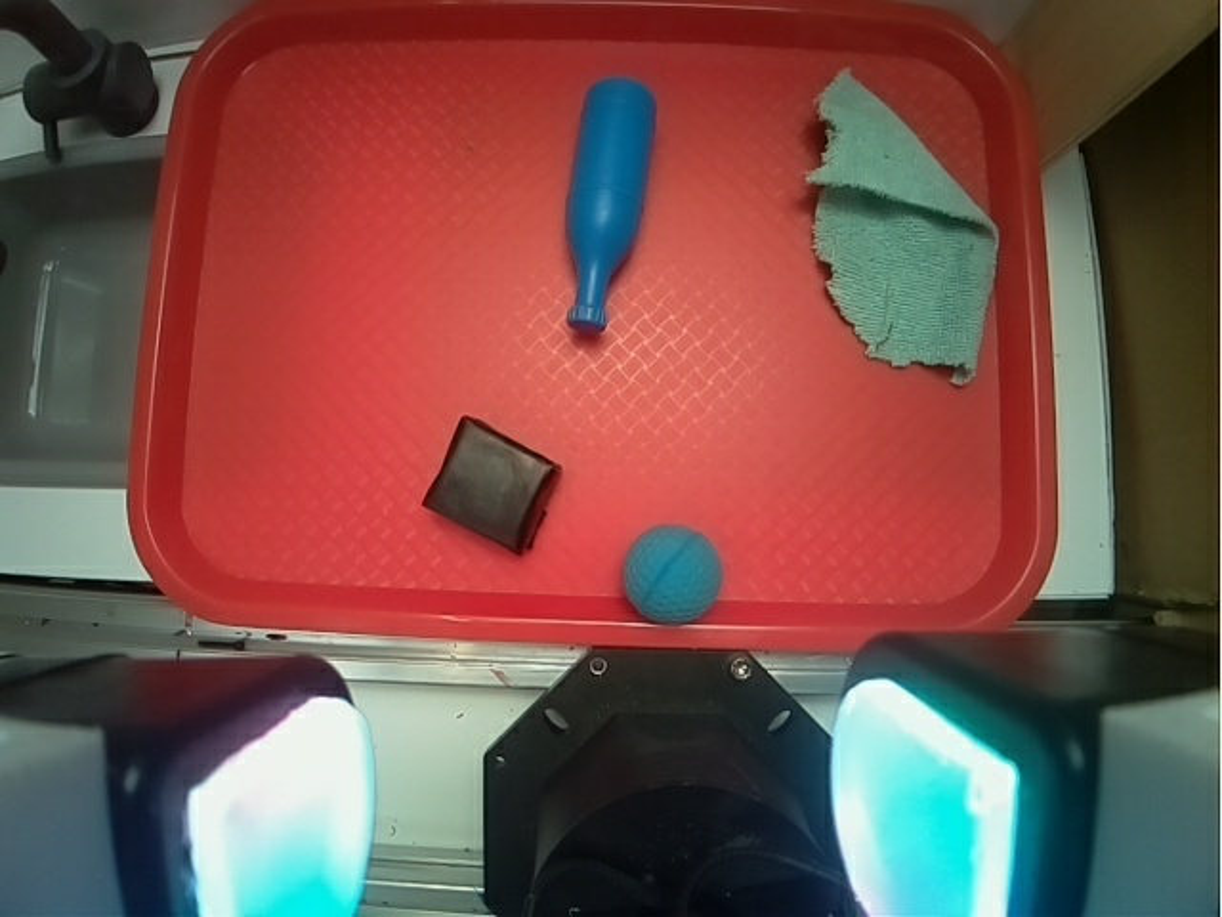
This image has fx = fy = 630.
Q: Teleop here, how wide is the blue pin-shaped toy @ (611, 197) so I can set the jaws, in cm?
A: 3.2 centimetres
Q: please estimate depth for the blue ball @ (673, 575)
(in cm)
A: 25.4 centimetres
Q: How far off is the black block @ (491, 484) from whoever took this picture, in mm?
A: 259 millimetres
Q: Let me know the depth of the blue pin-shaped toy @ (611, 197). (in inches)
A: 10.5 inches
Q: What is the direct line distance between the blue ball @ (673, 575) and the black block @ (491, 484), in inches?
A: 3.2 inches
